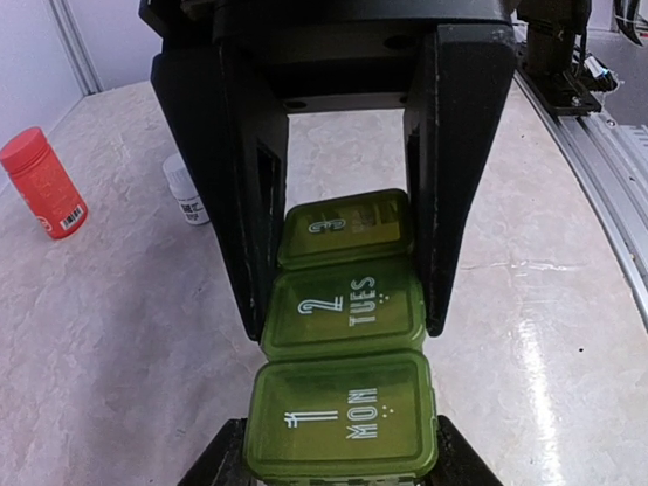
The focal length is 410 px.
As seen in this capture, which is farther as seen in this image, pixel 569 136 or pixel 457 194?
pixel 569 136

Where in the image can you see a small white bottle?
[186,188]

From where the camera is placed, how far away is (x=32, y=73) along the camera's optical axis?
0.547 meters

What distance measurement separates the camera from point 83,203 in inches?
15.00

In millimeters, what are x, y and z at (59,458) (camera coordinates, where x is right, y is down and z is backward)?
(-177, 145, -211)

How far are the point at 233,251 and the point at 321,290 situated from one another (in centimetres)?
2.4

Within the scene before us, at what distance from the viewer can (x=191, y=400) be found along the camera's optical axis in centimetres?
23.6

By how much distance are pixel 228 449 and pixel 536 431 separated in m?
0.184

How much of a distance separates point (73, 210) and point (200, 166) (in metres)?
0.349

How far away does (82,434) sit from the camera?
0.733 ft

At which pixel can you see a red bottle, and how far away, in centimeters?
[40,181], 32.2 centimeters

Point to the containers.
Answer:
[342, 412]

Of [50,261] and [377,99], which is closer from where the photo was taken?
[377,99]

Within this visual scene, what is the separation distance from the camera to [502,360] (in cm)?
22.3

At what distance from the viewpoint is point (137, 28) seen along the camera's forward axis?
630 mm

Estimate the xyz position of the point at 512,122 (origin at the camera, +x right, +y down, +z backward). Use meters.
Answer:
(0.196, -0.125, -0.385)

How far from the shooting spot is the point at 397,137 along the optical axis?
39.1cm

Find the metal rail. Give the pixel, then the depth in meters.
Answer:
(646, 255), 0.247 meters

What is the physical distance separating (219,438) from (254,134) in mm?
75

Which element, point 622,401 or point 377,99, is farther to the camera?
point 622,401

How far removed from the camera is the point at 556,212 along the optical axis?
293 millimetres
